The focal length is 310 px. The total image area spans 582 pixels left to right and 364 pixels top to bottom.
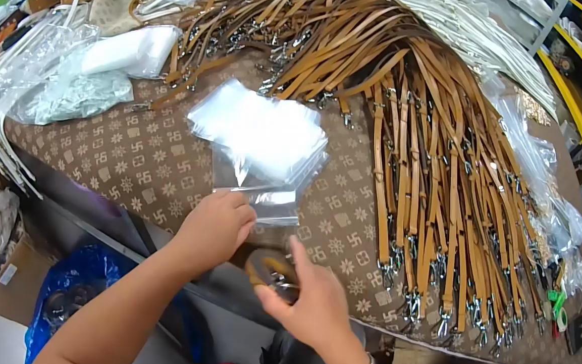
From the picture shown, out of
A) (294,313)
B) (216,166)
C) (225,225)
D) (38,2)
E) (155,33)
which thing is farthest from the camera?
(38,2)

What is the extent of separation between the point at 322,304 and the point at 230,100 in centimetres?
36.8

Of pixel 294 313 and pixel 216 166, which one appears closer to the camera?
pixel 294 313

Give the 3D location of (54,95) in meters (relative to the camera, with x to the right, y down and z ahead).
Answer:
(-0.455, -0.184, 0.464)

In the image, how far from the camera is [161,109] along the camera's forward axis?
0.52 m

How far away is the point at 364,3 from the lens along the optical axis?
683 mm

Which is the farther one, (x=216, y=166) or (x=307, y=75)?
(x=307, y=75)

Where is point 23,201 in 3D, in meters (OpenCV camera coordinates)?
(-0.979, 0.043, 0.827)

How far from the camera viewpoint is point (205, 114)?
0.51 m

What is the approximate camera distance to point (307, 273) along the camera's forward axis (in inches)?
13.41

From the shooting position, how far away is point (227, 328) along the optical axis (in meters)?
1.01

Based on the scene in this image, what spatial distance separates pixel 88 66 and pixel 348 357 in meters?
0.65

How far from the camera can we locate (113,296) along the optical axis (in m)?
0.26

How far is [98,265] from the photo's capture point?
88.5 cm

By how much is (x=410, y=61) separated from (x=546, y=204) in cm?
48.5

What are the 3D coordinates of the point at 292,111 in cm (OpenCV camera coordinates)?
(0.4, -12.0, 52.1)

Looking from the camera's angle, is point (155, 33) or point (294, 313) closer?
point (294, 313)

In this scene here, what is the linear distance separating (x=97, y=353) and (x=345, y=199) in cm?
40.2

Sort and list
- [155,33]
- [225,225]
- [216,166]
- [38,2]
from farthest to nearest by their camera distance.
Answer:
[38,2], [155,33], [216,166], [225,225]

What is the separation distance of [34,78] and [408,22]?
894mm

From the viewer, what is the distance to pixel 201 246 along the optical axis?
32.6 centimetres

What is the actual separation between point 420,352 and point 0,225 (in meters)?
1.31

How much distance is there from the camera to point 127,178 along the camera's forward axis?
1.412ft
